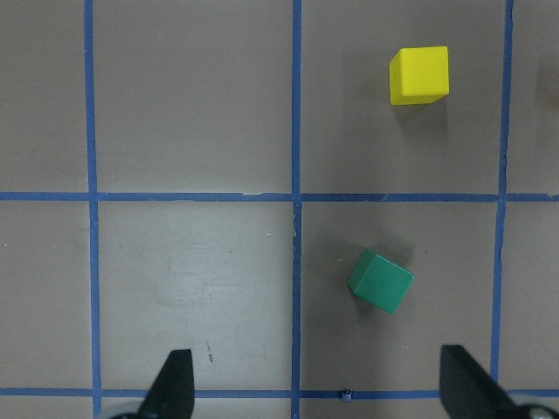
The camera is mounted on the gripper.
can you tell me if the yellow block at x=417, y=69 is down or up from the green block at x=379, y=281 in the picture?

Up.

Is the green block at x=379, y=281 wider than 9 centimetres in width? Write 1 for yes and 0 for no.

0

